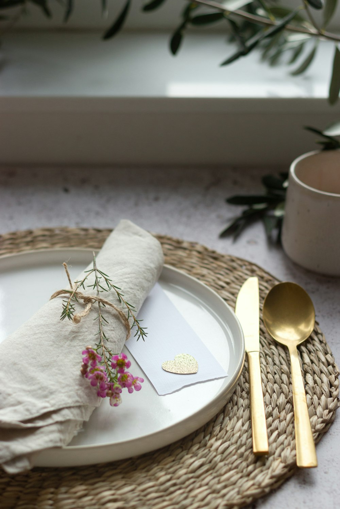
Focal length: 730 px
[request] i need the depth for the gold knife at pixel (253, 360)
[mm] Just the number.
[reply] 598
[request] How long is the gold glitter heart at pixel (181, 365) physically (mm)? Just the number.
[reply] 29
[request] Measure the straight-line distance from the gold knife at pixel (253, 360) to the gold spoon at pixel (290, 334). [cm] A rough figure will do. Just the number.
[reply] 5
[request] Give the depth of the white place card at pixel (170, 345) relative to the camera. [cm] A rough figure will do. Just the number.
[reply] 60
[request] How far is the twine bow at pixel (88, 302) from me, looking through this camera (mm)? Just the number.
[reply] 582
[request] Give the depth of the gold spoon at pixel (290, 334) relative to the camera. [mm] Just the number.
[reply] 633
